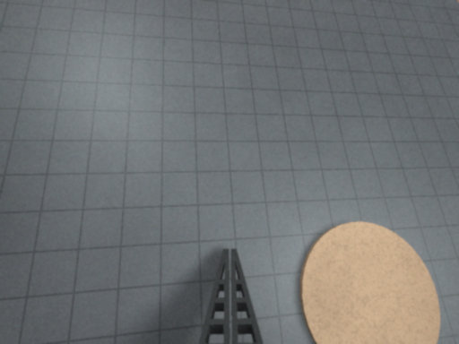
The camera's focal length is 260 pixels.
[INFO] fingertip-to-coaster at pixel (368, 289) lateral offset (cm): 9 to the right
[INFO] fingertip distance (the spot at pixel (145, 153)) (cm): 9
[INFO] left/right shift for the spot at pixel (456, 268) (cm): 16 to the right
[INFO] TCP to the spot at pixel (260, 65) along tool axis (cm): 12
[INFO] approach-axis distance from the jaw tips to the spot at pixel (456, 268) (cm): 1
